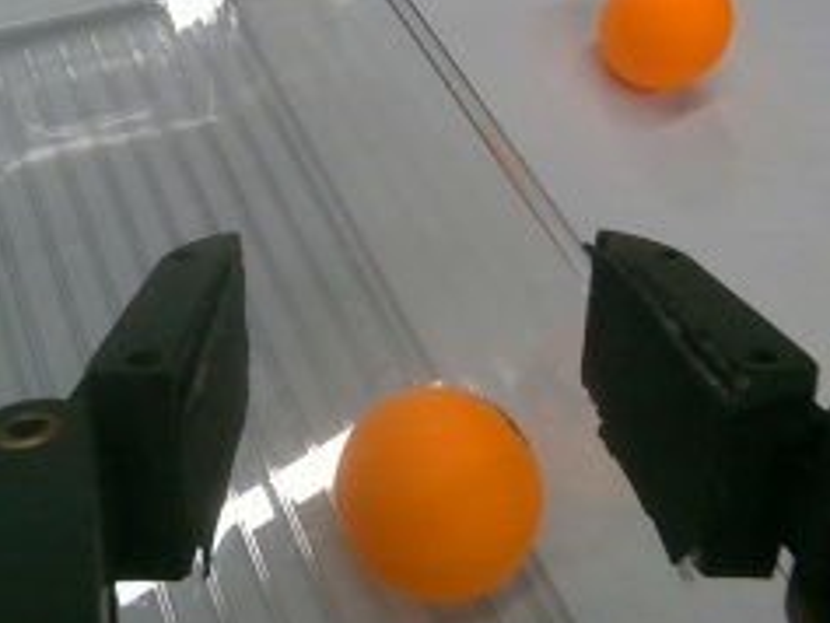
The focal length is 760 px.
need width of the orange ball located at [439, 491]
~4.1 centimetres

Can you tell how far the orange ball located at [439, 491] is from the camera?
~14.0 centimetres

